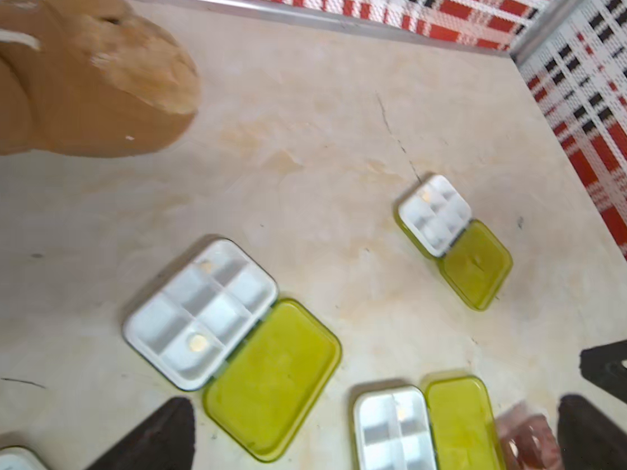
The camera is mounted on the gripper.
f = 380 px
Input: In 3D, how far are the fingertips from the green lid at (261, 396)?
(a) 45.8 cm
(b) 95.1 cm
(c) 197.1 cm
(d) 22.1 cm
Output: d
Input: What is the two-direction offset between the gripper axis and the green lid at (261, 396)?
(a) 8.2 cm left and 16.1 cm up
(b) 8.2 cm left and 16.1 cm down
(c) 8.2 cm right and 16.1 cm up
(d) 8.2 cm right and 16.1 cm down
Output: b
